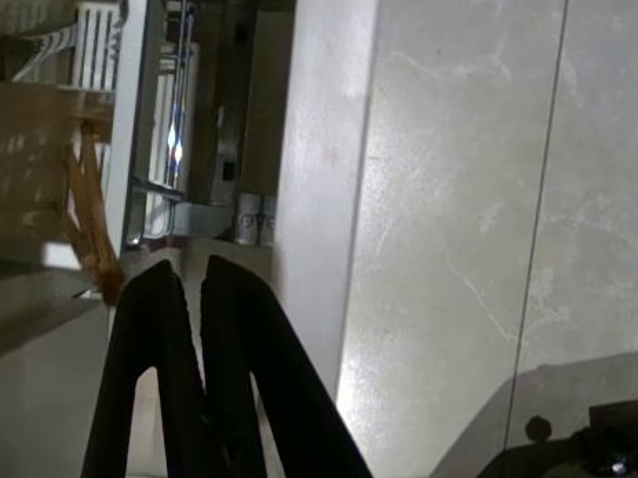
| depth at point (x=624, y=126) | 97.2cm |
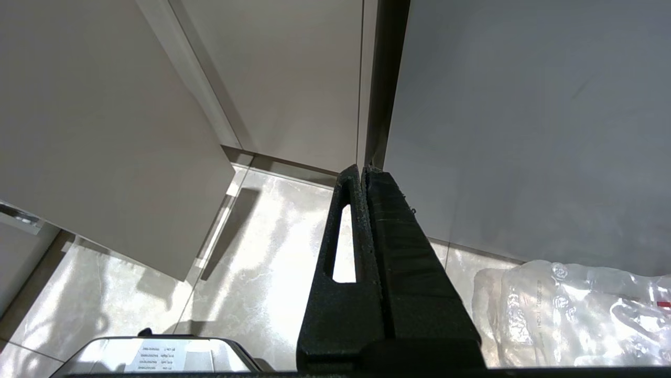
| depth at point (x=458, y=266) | 81.7cm |
